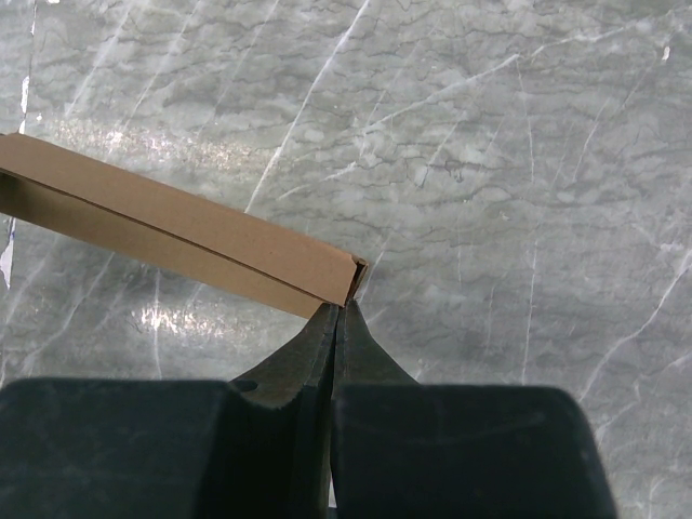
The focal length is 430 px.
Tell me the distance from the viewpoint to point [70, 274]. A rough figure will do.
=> Close to 9 inches.
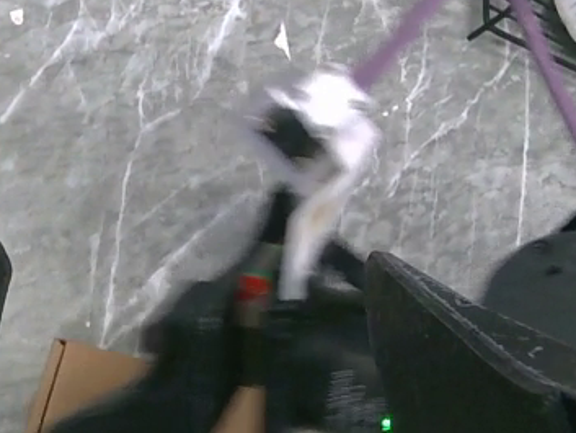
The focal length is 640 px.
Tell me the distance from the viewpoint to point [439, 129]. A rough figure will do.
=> Close to 19 inches.
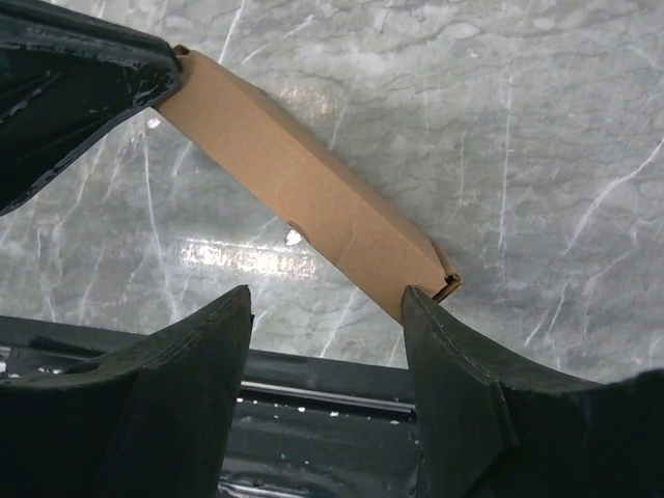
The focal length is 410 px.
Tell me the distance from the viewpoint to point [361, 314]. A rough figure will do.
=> Close to 9 inches.
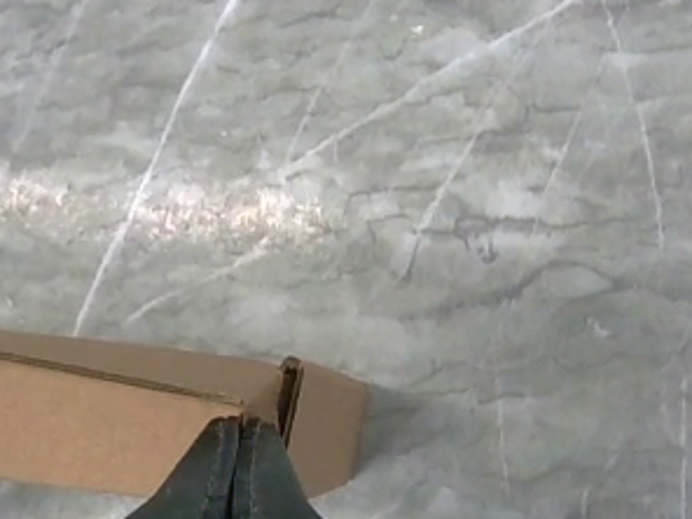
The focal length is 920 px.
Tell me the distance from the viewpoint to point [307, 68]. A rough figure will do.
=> Close to 10 inches.
